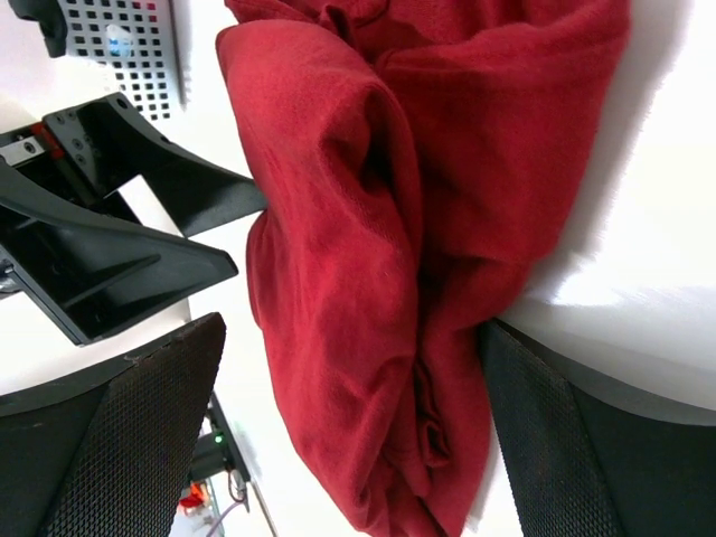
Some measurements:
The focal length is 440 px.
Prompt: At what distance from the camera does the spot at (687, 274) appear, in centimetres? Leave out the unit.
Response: 9.1

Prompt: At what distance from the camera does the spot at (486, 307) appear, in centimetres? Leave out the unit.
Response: 12.5

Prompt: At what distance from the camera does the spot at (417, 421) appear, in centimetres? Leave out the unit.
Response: 16.3

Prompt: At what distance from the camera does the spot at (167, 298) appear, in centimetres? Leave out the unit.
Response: 21.6

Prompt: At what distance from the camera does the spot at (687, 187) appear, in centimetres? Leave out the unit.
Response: 8.7

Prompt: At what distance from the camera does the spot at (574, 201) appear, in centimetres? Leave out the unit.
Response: 10.9

